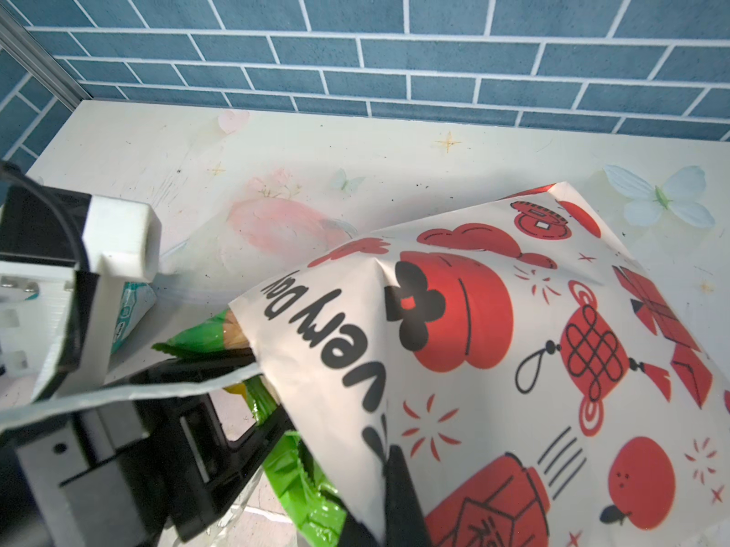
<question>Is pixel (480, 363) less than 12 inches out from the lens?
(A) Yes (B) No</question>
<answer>A</answer>
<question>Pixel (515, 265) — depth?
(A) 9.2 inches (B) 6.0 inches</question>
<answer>B</answer>
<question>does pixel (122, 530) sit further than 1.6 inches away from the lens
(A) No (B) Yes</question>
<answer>B</answer>
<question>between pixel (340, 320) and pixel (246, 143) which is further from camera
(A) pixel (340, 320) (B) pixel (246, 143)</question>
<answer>B</answer>
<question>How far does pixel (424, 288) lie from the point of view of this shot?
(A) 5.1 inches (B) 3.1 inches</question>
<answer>A</answer>
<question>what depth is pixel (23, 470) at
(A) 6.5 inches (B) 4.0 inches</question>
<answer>B</answer>
